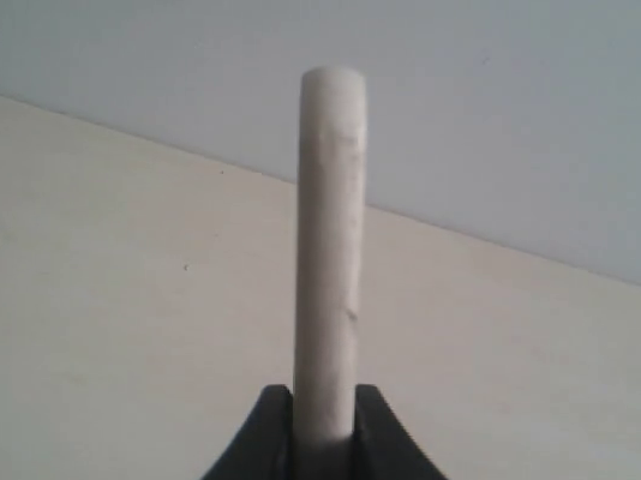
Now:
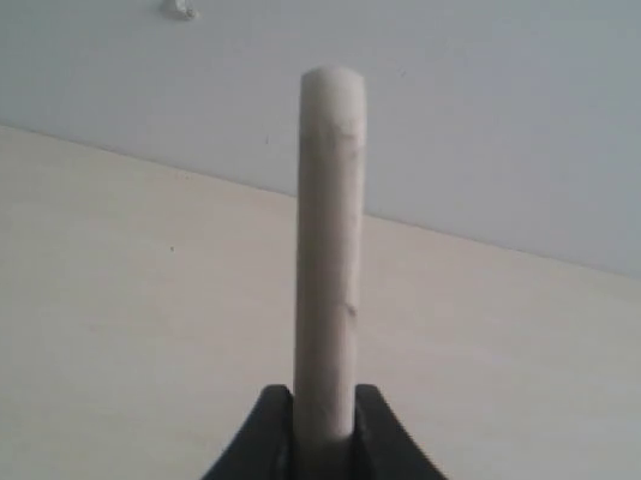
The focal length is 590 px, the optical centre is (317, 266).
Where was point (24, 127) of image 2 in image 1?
[47, 109]
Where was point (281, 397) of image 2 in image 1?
on the gripper
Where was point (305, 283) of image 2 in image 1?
moved
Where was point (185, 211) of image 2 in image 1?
[211, 218]
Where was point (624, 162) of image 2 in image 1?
out of view
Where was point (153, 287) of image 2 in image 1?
[153, 322]
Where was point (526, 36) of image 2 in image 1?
out of view
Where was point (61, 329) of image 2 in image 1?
[33, 379]
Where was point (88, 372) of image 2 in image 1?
[52, 442]
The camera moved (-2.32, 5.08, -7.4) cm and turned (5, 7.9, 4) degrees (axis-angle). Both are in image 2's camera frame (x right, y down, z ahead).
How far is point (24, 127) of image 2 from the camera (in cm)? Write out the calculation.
Match in image 1: (47, 109)
Lens distortion: small
Without the rotation = (47, 109) rotated by (-5, -7.9, -4) degrees = (-62, 176)
Parallax in x = -62 - 24 = -86 px
Pixels from centre = -62 - 317 = -379 px
Depth = (focal length × move right - pixels from centre × move ahead) / parallax = (590 × (-2.32) - (-379) × (-7.4)) / (-86) = (-1368.8 - 2804.6) / (-86) = -4173.4 / (-86) = 48.5 cm
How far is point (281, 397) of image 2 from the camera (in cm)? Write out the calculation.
Match in image 1: it moves with the camera, so can't triangulate
Depth ≈ 10.9 cm
